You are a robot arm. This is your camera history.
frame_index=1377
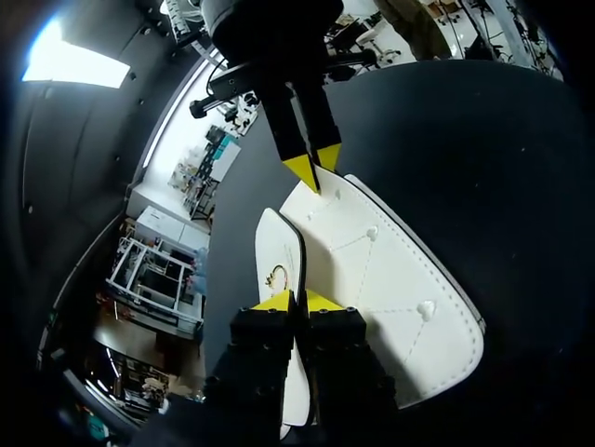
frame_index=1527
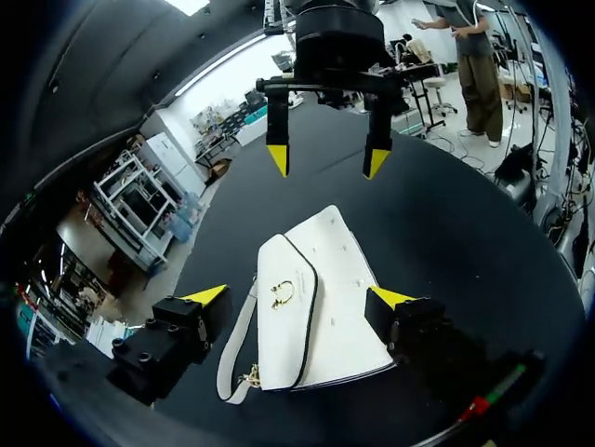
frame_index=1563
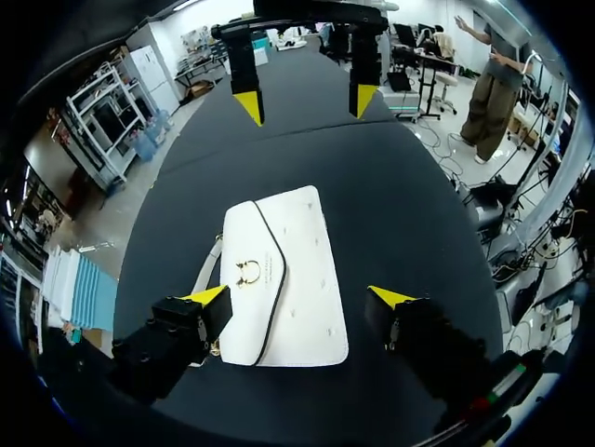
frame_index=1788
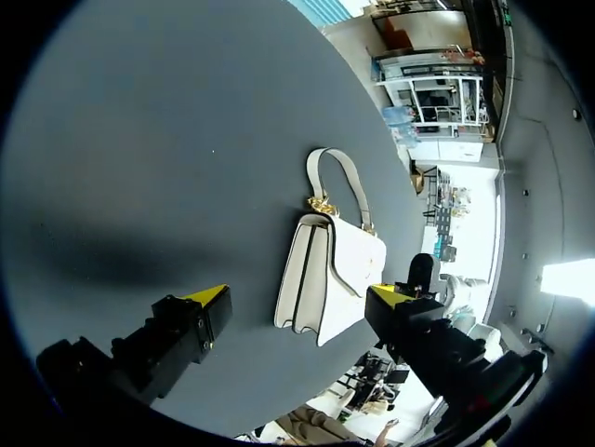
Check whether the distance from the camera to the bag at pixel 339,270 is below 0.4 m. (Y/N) Y.
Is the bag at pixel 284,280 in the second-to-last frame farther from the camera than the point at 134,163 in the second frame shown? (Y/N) N.
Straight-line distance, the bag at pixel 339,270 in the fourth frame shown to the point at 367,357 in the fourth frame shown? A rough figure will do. 2.6 m.
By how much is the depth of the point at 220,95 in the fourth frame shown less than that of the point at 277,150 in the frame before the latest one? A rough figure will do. 0.3 m.
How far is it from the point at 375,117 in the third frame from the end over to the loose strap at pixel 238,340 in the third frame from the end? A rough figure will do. 0.3 m.
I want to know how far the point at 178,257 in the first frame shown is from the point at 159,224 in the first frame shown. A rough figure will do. 1.1 m.
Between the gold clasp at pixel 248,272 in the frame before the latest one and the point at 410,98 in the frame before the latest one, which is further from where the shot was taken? The point at 410,98 in the frame before the latest one.
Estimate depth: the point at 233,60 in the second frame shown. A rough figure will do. 3.8 m.
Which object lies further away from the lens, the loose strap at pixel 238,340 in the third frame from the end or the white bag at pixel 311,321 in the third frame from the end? The loose strap.
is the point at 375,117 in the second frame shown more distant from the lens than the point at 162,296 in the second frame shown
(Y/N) N.
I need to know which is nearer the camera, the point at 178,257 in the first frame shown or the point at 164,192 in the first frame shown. The point at 178,257 in the first frame shown.
